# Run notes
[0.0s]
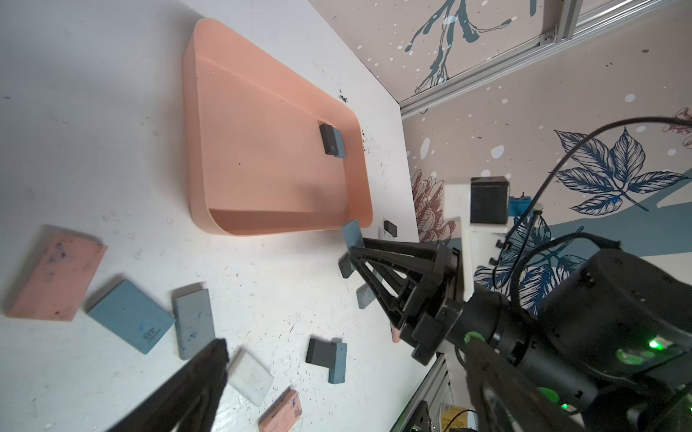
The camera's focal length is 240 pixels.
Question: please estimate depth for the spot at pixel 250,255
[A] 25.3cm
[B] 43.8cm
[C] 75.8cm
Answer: [A] 25.3cm

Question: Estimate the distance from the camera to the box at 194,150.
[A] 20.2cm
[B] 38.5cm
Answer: [A] 20.2cm

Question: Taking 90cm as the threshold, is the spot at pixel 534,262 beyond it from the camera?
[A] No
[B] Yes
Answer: [A] No

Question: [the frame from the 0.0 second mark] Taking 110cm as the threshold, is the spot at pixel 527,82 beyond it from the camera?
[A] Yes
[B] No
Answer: [B] No

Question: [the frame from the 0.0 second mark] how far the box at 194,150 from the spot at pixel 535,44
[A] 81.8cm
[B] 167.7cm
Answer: [A] 81.8cm

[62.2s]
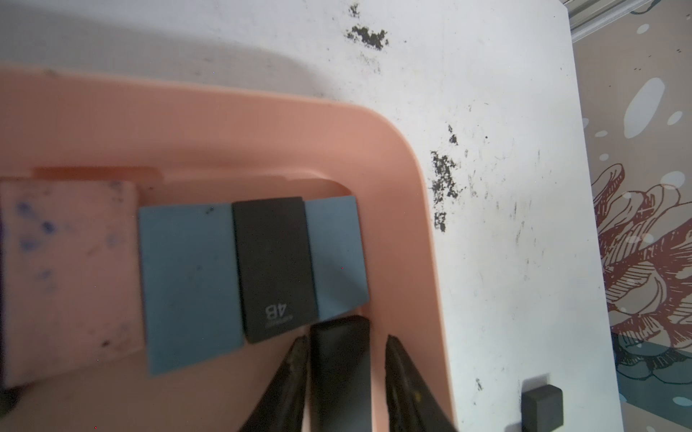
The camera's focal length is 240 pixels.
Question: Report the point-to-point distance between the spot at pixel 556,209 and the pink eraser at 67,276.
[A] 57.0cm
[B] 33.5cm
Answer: [B] 33.5cm

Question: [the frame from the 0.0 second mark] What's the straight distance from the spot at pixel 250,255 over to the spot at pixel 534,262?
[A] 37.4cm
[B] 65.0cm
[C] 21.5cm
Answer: [B] 65.0cm

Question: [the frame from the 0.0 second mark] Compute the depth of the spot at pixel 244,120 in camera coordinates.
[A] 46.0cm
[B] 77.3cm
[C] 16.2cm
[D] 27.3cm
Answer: [D] 27.3cm

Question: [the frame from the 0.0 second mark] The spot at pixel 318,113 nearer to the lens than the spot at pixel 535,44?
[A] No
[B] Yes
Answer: [B] Yes

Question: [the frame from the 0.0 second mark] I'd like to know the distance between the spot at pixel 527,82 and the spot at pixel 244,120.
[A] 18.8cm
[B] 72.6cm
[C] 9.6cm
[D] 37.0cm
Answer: [B] 72.6cm

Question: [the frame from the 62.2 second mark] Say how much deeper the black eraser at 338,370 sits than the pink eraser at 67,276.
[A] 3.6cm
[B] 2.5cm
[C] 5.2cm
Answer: [A] 3.6cm

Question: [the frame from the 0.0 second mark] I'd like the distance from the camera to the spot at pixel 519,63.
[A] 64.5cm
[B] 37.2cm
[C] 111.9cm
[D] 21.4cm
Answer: [A] 64.5cm

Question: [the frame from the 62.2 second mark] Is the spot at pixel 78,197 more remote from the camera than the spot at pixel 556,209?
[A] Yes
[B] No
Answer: [B] No

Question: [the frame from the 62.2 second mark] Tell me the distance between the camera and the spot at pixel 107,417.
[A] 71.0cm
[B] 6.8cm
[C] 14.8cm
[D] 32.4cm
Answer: [B] 6.8cm

